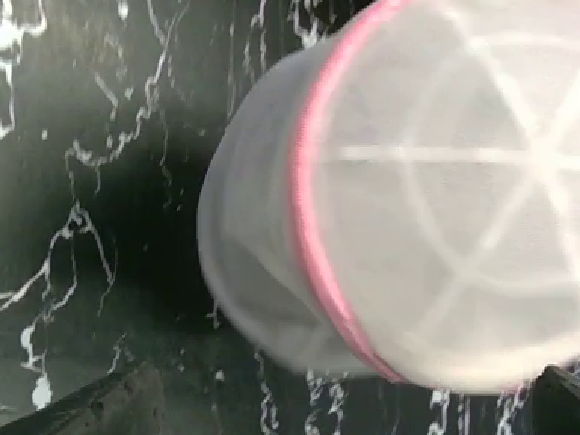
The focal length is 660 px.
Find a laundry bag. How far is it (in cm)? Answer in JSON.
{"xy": [462, 174], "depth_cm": 20.8}
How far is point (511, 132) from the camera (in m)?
0.210
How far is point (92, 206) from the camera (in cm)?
31.4
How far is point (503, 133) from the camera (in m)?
0.209
